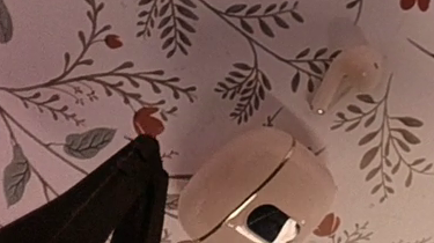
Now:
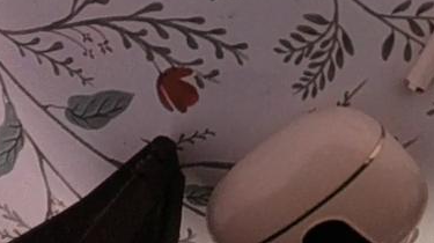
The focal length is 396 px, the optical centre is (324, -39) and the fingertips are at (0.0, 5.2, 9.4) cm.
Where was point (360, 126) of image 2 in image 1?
[277, 138]
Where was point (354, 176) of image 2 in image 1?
[275, 172]
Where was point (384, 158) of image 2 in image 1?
[296, 159]
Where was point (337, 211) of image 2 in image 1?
[267, 197]
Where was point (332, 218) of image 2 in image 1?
[265, 203]
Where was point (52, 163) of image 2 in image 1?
[55, 189]
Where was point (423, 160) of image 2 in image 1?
[332, 162]
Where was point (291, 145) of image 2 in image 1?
[232, 155]
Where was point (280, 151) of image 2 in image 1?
[225, 160]
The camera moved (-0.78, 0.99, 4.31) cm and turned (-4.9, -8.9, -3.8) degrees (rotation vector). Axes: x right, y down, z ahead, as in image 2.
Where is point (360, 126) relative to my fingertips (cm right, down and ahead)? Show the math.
Same point in image 1: (277, 138)
Lens distortion: too large to triangulate
Depth ≈ 8.7 cm
Right of the camera ≈ 0.9 cm
Down from the camera ≈ 3.9 cm
From the fingertips = (right, down, depth) − fingertips = (0.9, 3.9, 8.7) − (0.0, 5.2, 9.4) = (0.9, -1.3, -0.7) cm
Between the fingers? maybe
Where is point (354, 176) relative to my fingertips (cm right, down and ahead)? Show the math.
Same point in image 1: (275, 172)
Lens distortion: too large to triangulate
Depth ≈ 7.8 cm
Right of the camera ≈ 0.7 cm
Down from the camera ≈ 4.7 cm
From the fingertips = (right, down, depth) − fingertips = (0.7, 4.7, 7.8) − (0.0, 5.2, 9.4) = (0.7, -0.5, -1.6) cm
Between the fingers? maybe
